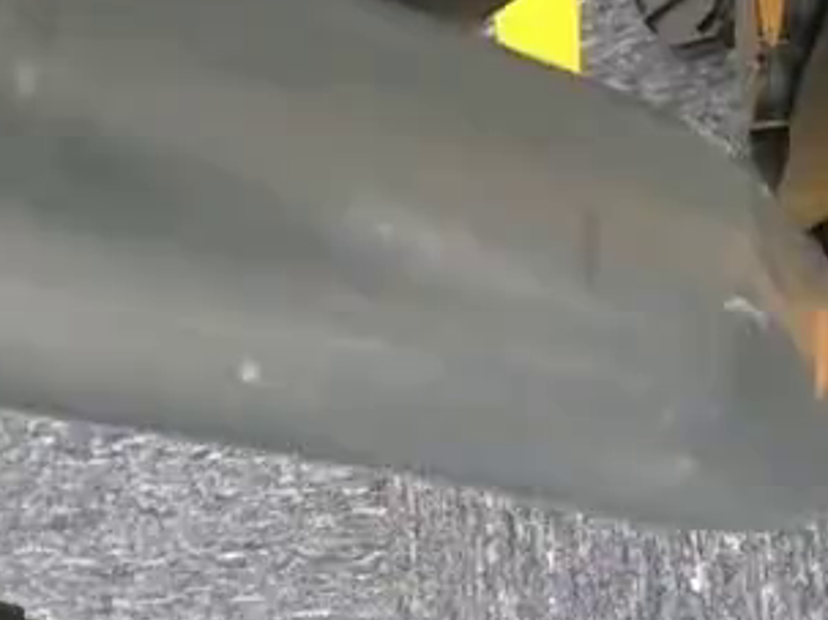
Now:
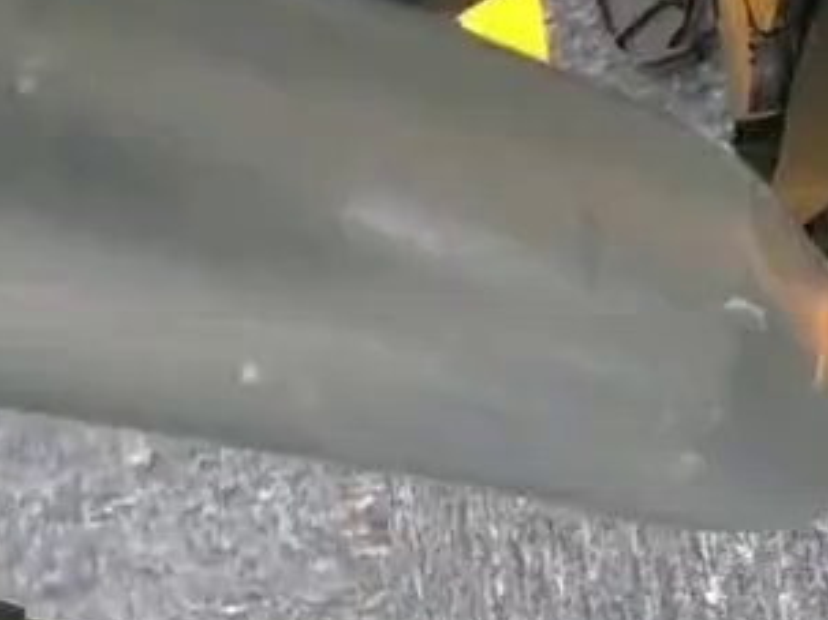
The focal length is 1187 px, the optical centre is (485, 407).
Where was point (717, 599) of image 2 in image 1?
[701, 587]
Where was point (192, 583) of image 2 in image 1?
[194, 527]
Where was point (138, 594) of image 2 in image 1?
[141, 533]
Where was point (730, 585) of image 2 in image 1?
[716, 574]
